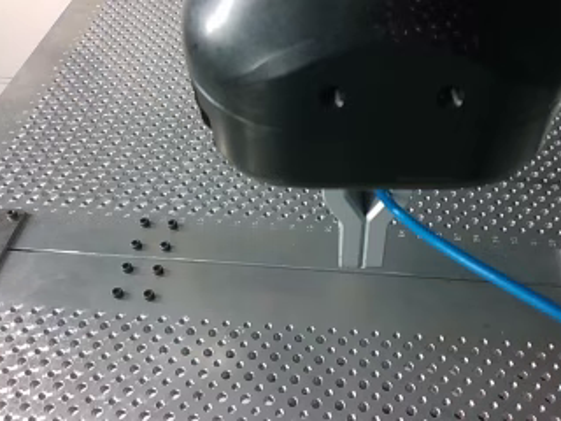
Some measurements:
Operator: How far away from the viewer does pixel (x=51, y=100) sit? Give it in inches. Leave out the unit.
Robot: 29.2
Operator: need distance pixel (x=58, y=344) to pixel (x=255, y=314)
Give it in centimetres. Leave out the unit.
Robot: 17.6
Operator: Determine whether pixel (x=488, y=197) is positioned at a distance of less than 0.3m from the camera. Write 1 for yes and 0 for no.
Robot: 0
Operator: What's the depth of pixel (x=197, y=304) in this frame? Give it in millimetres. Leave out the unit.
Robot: 517
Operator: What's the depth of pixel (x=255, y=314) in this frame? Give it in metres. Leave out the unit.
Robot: 0.506
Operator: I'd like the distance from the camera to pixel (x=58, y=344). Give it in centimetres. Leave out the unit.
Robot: 49.5
